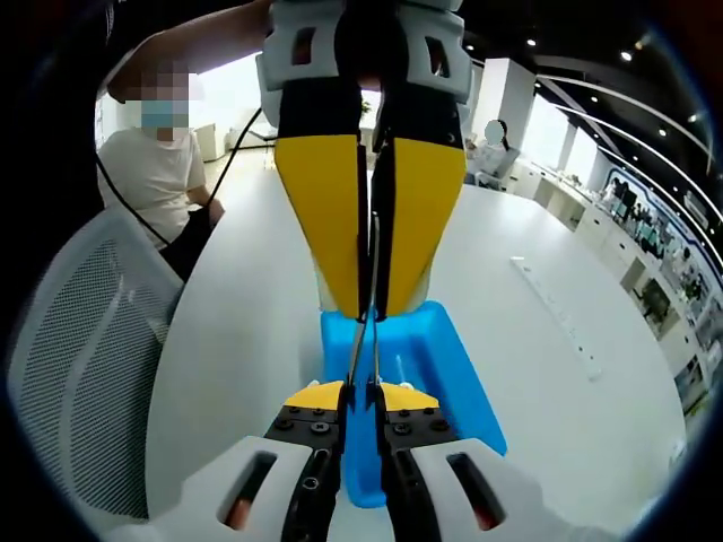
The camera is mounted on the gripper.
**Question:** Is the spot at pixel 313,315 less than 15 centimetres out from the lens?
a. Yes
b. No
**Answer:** b.

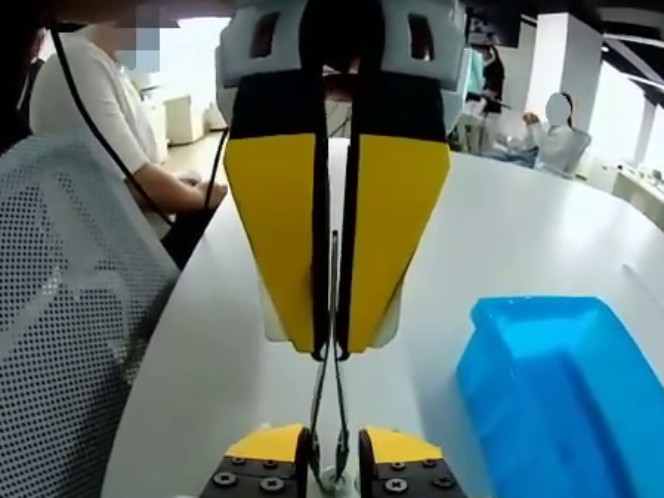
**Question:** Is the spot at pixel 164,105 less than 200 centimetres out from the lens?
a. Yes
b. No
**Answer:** b.

